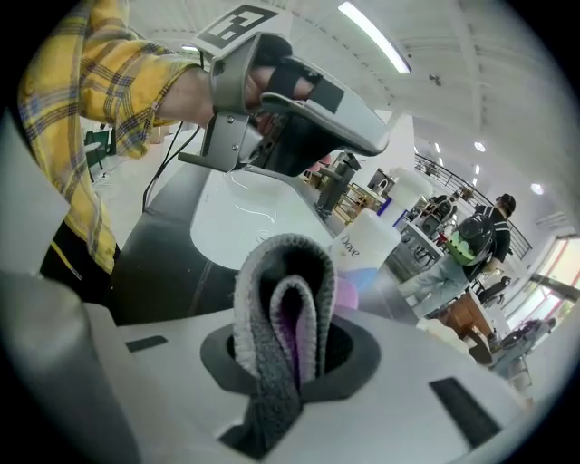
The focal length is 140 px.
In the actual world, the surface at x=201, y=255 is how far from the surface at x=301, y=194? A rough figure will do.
Best guess: 43 cm.
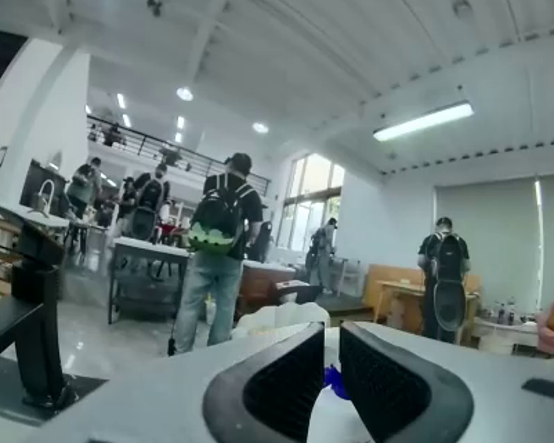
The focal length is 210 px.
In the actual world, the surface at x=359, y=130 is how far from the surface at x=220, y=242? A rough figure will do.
Best guess: 264 cm.
